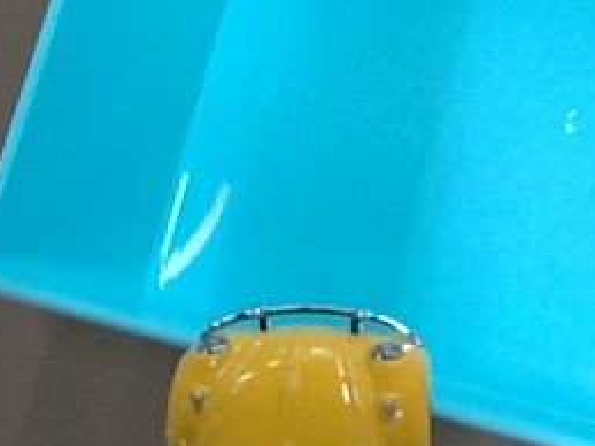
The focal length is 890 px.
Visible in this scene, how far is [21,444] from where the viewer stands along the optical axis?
14.88 inches

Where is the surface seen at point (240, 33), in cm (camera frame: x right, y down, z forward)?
(-2.4, -7.8, 38.8)

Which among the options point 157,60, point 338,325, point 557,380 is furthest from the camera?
point 157,60

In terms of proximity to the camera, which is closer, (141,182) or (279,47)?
(141,182)

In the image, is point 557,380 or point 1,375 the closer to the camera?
point 557,380

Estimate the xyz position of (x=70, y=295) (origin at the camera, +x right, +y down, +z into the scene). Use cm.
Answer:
(-7.5, 2.5, 29.8)

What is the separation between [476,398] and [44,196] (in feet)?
0.561

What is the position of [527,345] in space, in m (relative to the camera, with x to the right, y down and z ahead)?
(0.087, 0.047, 0.332)

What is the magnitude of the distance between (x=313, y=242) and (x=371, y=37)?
0.087m

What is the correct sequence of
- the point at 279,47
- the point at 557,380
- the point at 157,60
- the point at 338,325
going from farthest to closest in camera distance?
the point at 279,47
the point at 157,60
the point at 557,380
the point at 338,325

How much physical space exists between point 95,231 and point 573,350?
18.1 cm

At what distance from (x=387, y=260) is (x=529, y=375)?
7.1 cm

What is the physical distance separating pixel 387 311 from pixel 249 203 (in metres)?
0.073

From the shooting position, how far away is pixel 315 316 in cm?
19.6

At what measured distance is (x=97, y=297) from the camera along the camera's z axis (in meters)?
0.330

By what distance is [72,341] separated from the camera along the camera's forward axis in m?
0.381

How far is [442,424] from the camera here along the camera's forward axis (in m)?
0.336

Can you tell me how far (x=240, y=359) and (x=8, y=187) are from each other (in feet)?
0.494

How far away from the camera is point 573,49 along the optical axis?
0.352m

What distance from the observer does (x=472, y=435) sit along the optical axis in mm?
332

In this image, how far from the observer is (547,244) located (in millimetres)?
339

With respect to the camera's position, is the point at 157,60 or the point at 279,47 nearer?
the point at 157,60

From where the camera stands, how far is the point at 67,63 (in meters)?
0.298
